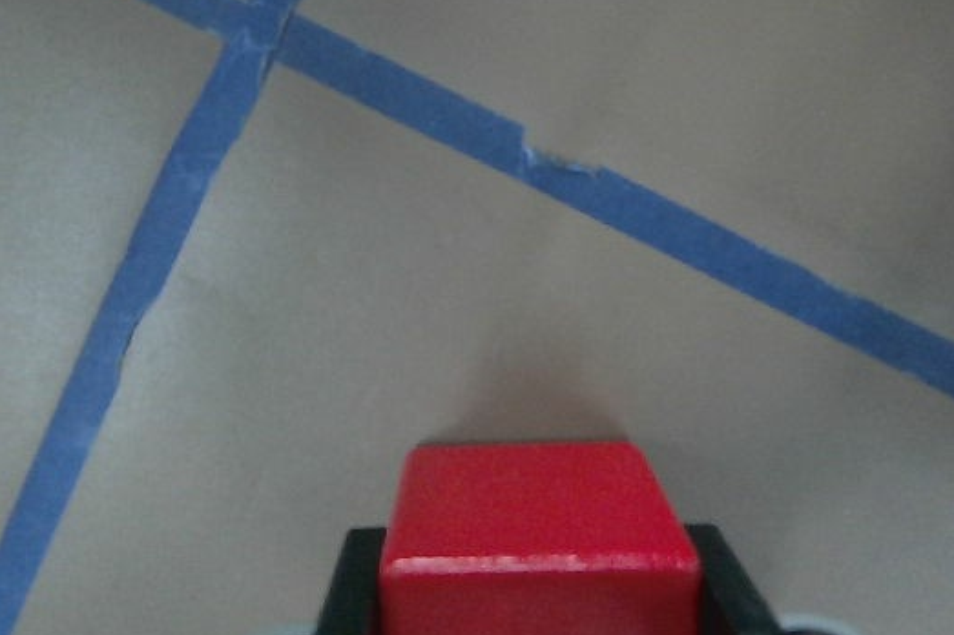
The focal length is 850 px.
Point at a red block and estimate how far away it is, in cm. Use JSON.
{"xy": [542, 575], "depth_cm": 12.9}
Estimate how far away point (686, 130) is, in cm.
16.5
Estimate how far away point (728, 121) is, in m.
0.17
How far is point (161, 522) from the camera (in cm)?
17.9
